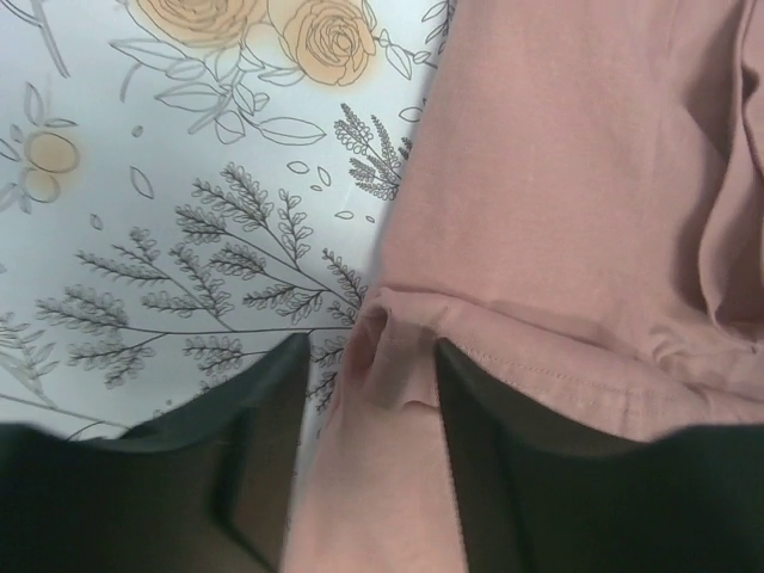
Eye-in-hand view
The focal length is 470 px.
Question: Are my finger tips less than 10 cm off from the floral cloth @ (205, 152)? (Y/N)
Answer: Y

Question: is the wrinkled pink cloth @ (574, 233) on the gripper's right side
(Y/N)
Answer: Y

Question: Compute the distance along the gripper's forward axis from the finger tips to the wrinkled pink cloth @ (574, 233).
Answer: approx. 0.043 m

